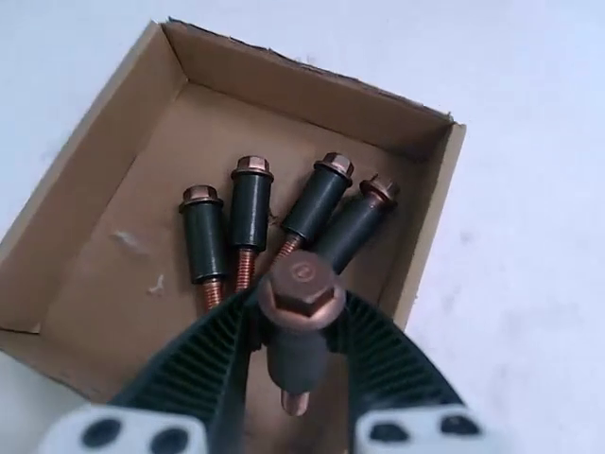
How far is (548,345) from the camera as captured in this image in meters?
0.200

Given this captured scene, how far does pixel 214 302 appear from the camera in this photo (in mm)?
190

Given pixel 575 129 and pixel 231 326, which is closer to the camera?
pixel 231 326

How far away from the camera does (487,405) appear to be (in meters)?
0.192

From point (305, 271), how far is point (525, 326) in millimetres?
141

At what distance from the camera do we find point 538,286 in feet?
0.683

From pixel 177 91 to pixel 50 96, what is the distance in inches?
2.89

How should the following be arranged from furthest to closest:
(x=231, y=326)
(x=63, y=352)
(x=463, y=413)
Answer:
(x=63, y=352)
(x=231, y=326)
(x=463, y=413)

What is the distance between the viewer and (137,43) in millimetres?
203

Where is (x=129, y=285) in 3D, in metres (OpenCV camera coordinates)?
(-0.085, 0.027, 0.203)

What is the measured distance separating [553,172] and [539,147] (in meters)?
0.016

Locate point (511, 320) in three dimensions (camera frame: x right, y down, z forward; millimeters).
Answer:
(96, 44, 203)

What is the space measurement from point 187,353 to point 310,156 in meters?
0.146

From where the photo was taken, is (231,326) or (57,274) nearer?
(231,326)

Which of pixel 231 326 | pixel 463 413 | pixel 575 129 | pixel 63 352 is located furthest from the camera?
pixel 575 129

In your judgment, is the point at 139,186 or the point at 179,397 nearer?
the point at 179,397

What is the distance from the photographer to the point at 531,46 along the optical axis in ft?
0.824

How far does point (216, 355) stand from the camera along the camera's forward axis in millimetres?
97

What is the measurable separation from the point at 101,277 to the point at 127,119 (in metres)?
0.078

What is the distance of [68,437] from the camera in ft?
0.229

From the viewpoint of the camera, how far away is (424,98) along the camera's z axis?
23.9 centimetres

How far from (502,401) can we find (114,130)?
0.725ft

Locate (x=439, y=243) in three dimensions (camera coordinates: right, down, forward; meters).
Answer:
(0.065, 0.008, 0.214)
